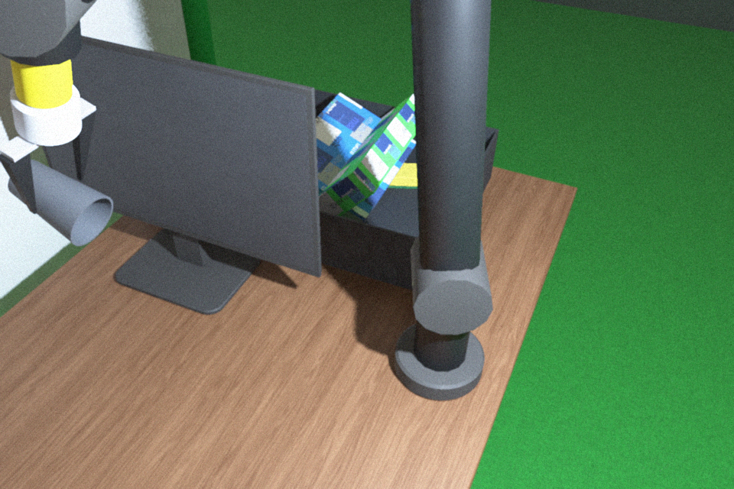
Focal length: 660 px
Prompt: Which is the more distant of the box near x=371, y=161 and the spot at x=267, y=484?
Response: The box near x=371, y=161

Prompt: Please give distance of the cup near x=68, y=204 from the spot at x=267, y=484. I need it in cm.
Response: 44.4 centimeters

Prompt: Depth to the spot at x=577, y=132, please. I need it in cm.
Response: 300.0 centimeters

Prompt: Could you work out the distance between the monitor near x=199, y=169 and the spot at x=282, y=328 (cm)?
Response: 29.2 centimeters

